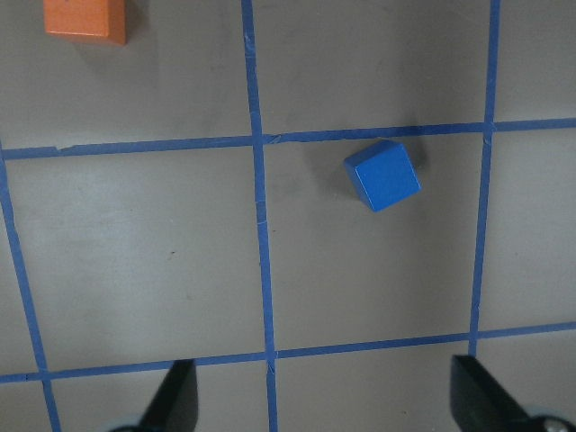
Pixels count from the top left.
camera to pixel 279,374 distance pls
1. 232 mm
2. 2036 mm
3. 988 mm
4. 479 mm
4
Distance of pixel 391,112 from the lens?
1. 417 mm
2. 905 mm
1
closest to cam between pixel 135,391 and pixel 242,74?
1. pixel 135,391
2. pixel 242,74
2
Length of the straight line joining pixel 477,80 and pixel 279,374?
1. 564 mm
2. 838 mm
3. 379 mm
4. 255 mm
3
